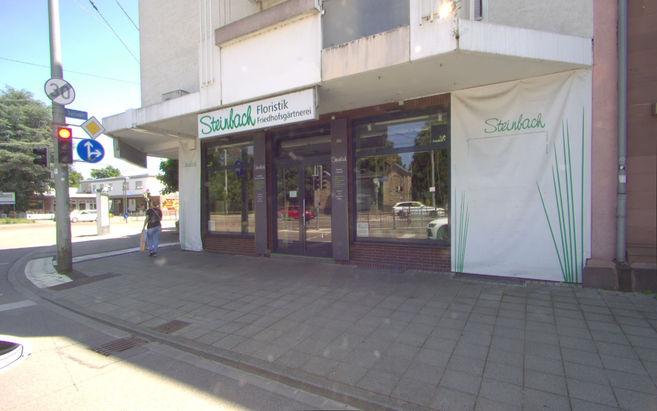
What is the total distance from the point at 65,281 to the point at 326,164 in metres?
6.16

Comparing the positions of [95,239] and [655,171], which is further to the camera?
[95,239]

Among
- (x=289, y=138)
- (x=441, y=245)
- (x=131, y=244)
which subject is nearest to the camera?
(x=441, y=245)

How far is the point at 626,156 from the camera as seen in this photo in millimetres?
4912

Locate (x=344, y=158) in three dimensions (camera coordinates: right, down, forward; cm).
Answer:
(34, -111, 727)

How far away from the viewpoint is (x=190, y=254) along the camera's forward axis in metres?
9.47

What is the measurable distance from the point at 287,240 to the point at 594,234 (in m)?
6.08

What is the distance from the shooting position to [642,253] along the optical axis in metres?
4.90

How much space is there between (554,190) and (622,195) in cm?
84

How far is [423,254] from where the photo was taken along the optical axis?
21.7 feet

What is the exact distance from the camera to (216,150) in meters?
10.0

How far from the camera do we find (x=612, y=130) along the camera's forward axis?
5.10m

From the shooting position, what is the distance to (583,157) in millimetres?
5266

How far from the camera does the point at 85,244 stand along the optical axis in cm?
1361

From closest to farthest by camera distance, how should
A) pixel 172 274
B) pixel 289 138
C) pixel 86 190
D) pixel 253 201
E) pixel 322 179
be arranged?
pixel 172 274
pixel 289 138
pixel 253 201
pixel 322 179
pixel 86 190

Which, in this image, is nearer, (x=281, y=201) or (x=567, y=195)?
(x=567, y=195)

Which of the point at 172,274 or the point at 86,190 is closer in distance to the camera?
the point at 172,274

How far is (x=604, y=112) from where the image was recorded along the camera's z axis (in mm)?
5140

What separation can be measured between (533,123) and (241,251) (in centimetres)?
720

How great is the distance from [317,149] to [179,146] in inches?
176

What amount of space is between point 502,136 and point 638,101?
70.8 inches

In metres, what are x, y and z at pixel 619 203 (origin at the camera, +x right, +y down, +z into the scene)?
(4.40, -0.12, 5.08)

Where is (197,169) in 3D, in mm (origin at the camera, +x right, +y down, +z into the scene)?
(-3865, -1206, 9908)
